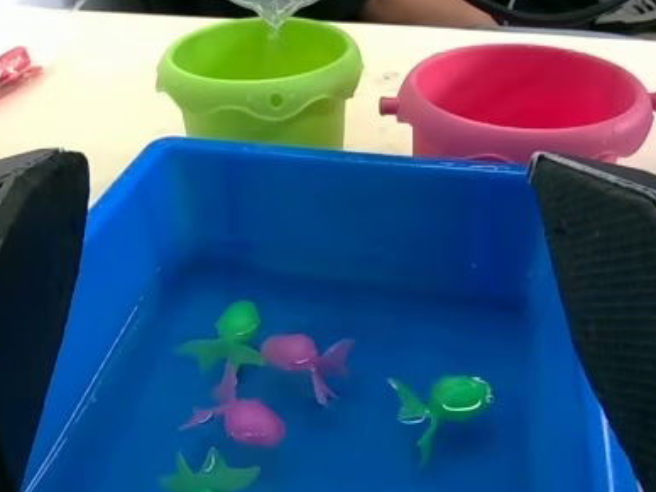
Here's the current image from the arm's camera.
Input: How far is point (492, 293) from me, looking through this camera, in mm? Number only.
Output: 294
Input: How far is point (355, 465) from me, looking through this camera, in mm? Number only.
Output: 237
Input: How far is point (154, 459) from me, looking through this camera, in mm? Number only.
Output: 240
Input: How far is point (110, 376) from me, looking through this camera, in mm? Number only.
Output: 274
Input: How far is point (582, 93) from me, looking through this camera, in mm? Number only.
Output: 351
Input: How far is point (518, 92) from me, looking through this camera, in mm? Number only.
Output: 369
